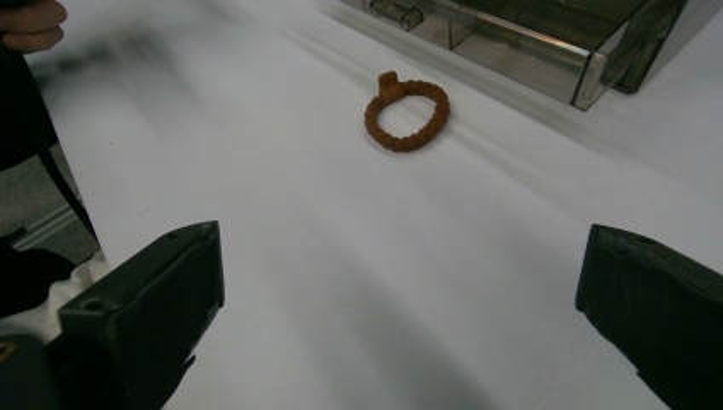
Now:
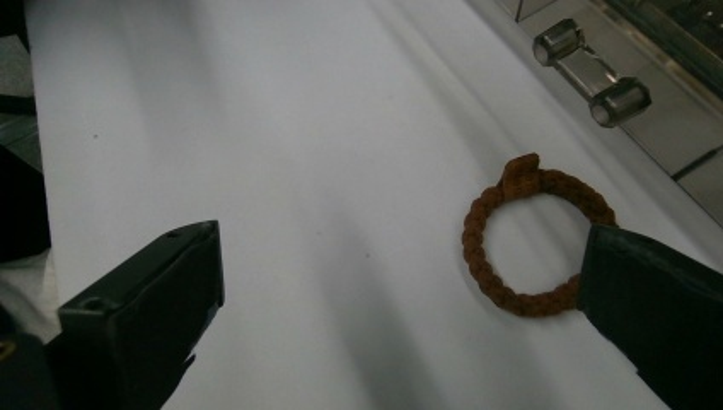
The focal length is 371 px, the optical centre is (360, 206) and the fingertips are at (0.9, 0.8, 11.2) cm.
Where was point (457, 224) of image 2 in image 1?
[362, 123]
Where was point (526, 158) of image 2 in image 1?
[388, 74]
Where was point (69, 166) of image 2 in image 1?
[93, 164]
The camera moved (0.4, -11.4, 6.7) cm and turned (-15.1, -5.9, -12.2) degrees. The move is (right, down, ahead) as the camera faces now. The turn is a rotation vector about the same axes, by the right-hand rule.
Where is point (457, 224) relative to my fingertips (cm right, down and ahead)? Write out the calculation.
Same point in image 1: (362, 123)
Lens distortion: small
Corrected for the turn = (362, 123) rotated by (15.1, 5.9, 12.2) degrees = (433, 18)
Shift in y = 18 - 224 = -206 px
Pixels from centre = 18 - 206 = -188 px
Depth = (focal length · move down - pixels from centre · move ahead) / shift = (371 · (-11.4) - (-188) · 6.7) / (-206) = (-4229.4 - (-1259.6)) / (-206) = -2969.8 / (-206) = 14.4 cm
Right of the camera = (x - centre x) · depth / focal length = (457 - 360) · 14.4 / 371 = 3.8 cm
Down from the camera = (y - centre y) · depth / focal length = (224 - 206) · 14.4 / 371 = 0.7 cm
From the fingertips = (right, down, depth) - fingertips = (3.8, 0.7, 14.4) - (0.9, 0.8, 11.2) = (2.9, -0.1, 3.2) cm
Between the fingers? no
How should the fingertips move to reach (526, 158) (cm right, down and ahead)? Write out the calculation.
Same point in image 1: (388, 74)
Lens distortion: small
Corrected for the turn = (388, 74) rotated by (15.1, 5.9, 12.2) degrees = (477, -38)
Shift in y = -38 - 158 = -196 px
Pixels from centre = -38 - 206 = -244 px
Depth = (focal length · move down - pixels from centre · move ahead) / shift = (371 · (-11.4) - (-244) · 6.7) / (-196) = (-4229.4 - (-1634.8)) / (-196) = -2594.6 / (-196) = 13.2 cm
Right of the camera = (x - centre x) · depth / focal length = (526 - 360) · 13.2 / 371 = 5.9 cm
Down from the camera = (y - centre y) · depth / focal length = (158 - 206) · 13.2 / 371 = -1.7 cm
From the fingertips = (right, down, depth) - fingertips = (5.9, -1.7, 13.2) - (0.9, 0.8, 11.2) = (5.0, -2.5, 2.0) cm
Between the fingers? no
